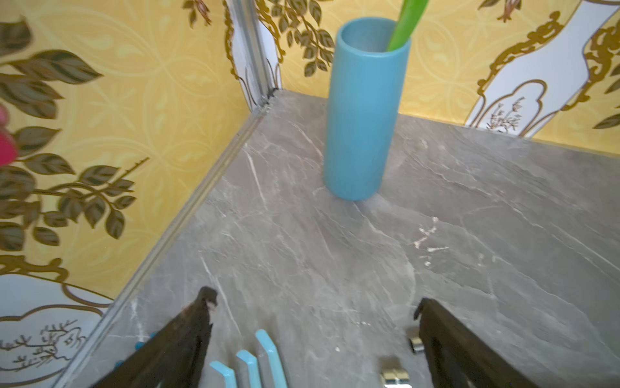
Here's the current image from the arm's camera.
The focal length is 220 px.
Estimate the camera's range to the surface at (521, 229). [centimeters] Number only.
31.6
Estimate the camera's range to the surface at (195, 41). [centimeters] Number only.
36.0
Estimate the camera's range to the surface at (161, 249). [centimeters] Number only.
33.1
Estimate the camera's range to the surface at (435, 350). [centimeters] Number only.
8.3
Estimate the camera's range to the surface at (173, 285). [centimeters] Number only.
30.0
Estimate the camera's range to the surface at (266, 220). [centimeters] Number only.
34.5
